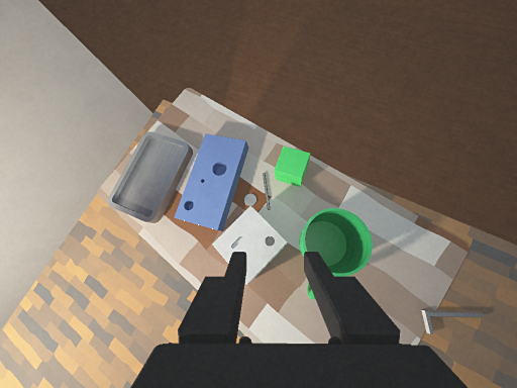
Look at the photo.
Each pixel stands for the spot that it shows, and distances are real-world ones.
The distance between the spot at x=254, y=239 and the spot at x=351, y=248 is 0.134 metres.
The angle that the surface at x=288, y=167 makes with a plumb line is 90 degrees.
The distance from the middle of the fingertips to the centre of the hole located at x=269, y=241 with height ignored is 0.025 metres.
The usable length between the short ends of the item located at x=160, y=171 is 0.145 metres.
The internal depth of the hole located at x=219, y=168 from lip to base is 0.018 metres.
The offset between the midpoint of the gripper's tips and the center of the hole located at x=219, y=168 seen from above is 0.177 metres.
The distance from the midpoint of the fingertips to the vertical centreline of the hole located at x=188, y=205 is 0.173 metres.
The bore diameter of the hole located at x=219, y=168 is 0.026 metres.
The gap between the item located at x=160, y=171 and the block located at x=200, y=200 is 0.026 metres.
